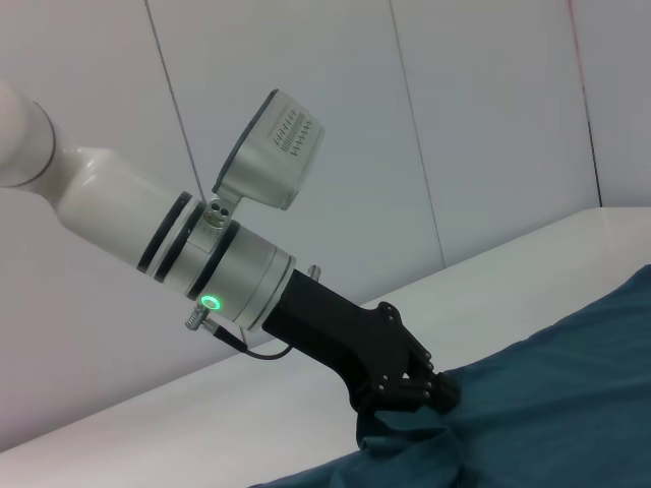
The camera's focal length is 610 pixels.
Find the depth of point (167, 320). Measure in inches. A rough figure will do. It's roughly 34 inches from the lens.
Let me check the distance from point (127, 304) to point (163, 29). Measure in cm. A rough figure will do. 37 centimetres or so.
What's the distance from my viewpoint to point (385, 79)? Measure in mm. Estimated at 995 millimetres.
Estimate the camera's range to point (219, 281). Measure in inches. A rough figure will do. Estimated at 18 inches.
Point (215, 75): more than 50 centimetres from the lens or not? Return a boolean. true
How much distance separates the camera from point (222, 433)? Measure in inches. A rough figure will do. It's roughly 26 inches from the lens.
